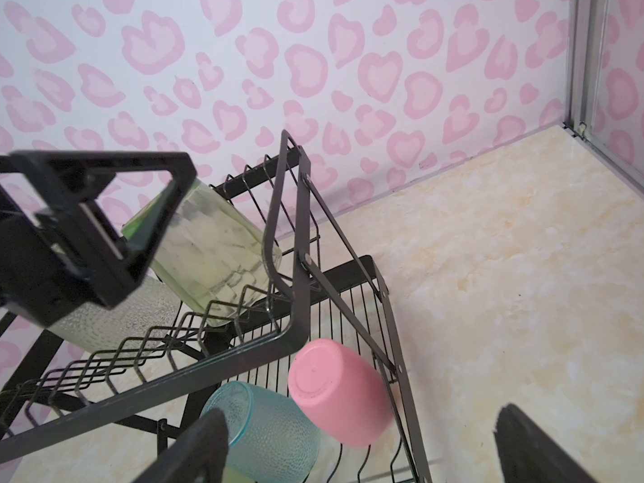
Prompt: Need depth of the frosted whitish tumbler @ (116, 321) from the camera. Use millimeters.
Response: 266 mm, roughly.

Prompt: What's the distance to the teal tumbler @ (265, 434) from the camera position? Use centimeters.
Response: 27.8 cm from the camera.

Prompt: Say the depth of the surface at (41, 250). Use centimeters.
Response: About 14.7 cm.

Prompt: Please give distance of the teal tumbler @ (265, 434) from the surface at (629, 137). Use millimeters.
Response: They're about 625 mm apart.

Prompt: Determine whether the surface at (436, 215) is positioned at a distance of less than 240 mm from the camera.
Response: no

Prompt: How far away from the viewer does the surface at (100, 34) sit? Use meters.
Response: Estimated at 0.501 m.

